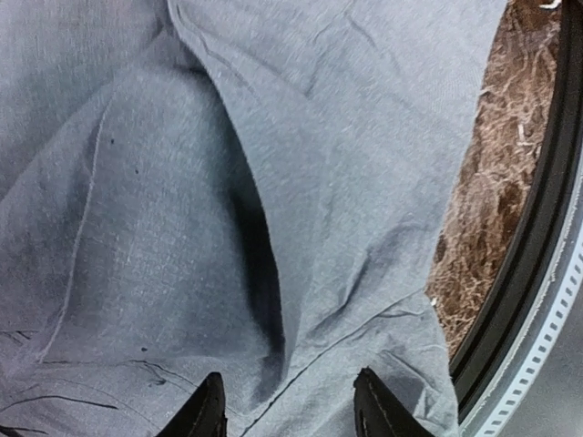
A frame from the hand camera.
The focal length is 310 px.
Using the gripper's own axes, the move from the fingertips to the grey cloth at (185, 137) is 0.035 m left, 0.072 m up and 0.038 m forward.
